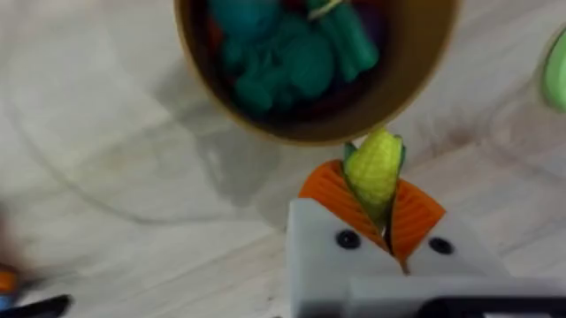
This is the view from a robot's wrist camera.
What's the range from the camera to the spot at pixel [219, 116]?

26.9 cm from the camera.

What depth would a depth sensor at the camera report for the spot at pixel [70, 14]?

22.3 cm.

how far the spot at pixel [334, 139] from the spot at pixel [561, 171]

31.0 cm or so.

What is the true 3D distance from the spot at pixel [40, 215] to the spot at pixel [106, 60]?

Estimated: 15.0 cm.

